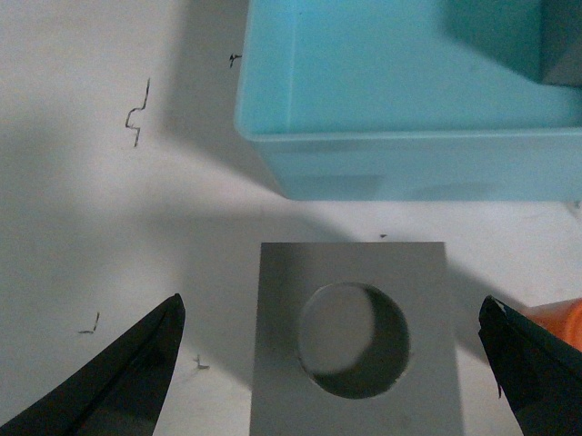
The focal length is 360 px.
the orange cylinder at (560, 318) along-axis distance ahead of gripper - 4.0 centimeters
the orange cylinder at (560, 318) L-R distance from jaws - Right: 11.1 centimeters
Vertical fingertip aim correction toward the orange cylinder at (560, 318) (wrist cam) - Down
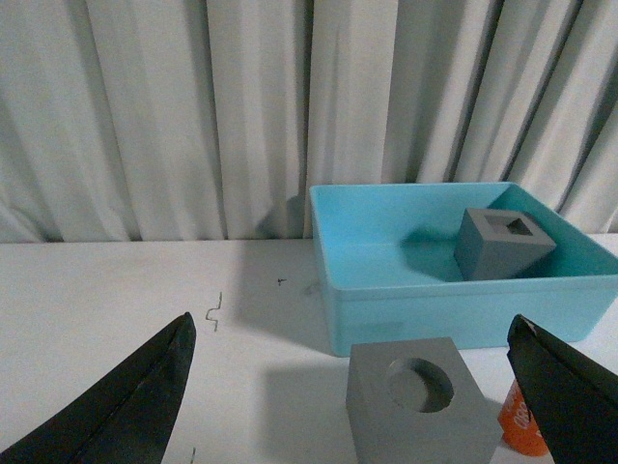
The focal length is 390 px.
the square-recess cube at (500, 242) along-axis distance ahead of gripper - 32.5 centimeters
the square-recess cube at (500, 242) L-R distance from jaws - Right: 22.6 centimeters
